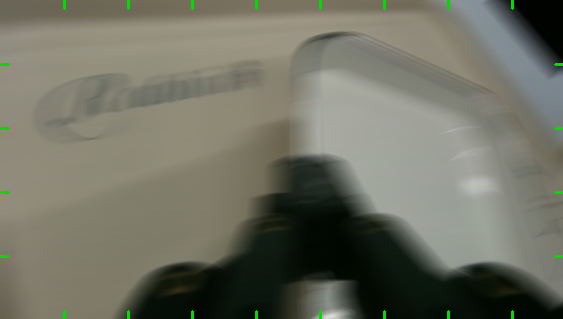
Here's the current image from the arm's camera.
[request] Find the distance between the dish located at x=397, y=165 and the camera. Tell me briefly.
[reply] 0.190 metres, roughly.
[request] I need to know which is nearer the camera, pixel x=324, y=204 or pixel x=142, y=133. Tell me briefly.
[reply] That's pixel x=324, y=204.
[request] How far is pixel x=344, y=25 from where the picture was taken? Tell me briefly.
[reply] The camera is 0.239 metres from pixel x=344, y=25.
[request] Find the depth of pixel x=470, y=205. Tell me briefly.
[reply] The camera is 0.202 metres from pixel x=470, y=205.
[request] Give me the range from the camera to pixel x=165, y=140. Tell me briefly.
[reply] 0.139 metres from the camera.
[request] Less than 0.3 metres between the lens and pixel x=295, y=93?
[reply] Yes.
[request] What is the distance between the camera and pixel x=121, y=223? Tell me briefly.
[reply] Roughly 0.117 metres from the viewpoint.
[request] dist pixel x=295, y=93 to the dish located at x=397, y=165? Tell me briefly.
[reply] 0.082 metres or so.
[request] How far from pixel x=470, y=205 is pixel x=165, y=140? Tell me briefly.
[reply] Approximately 0.204 metres.
